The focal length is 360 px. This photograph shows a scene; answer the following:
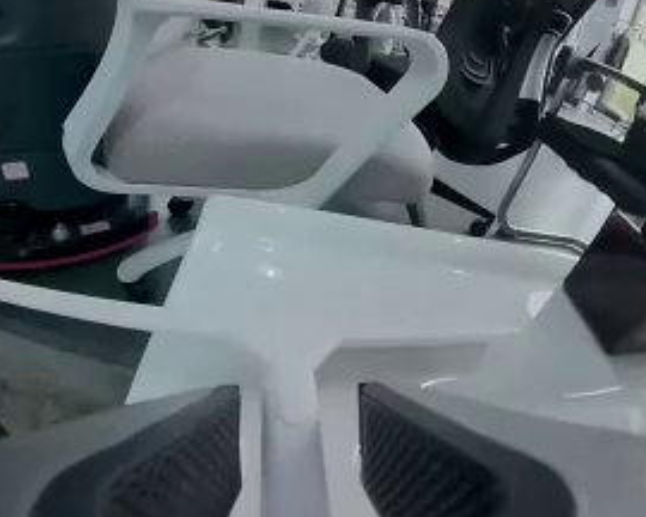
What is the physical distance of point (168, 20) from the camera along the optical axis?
0.811ft

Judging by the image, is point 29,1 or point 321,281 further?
point 29,1

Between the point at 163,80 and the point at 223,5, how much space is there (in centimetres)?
21.2

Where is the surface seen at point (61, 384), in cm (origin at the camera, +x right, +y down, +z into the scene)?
(-45.0, 23.7, 53.8)

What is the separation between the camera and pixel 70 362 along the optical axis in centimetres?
56.4

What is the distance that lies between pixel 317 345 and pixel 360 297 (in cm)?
3.4

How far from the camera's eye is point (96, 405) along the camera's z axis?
1.762 feet

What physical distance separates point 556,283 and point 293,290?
162 millimetres

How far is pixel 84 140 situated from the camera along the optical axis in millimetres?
332

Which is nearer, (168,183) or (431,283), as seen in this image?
(431,283)

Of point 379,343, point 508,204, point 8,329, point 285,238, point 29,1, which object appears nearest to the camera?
point 379,343

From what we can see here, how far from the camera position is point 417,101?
32.3 cm

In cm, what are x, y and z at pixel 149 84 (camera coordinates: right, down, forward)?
(-21.2, -20.9, 37.8)

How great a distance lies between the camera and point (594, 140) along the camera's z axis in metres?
0.804

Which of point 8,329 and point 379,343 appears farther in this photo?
point 8,329

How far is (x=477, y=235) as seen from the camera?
3.751 feet

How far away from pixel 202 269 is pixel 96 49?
0.585m

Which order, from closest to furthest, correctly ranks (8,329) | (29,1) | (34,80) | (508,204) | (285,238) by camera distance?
1. (285,238)
2. (29,1)
3. (34,80)
4. (8,329)
5. (508,204)

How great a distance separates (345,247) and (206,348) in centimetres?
8.9

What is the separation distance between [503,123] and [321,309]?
74.5 cm

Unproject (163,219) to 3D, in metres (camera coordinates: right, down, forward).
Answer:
(-0.398, -0.092, 0.848)

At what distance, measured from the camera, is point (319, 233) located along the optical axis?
196mm

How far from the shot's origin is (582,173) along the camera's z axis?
2.438 feet
